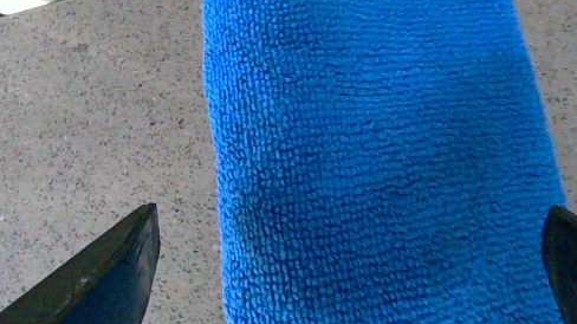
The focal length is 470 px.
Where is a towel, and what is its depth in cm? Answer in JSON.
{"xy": [374, 143], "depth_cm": 12.0}
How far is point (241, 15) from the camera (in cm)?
12.7
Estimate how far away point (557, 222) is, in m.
0.097
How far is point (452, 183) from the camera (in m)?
0.123
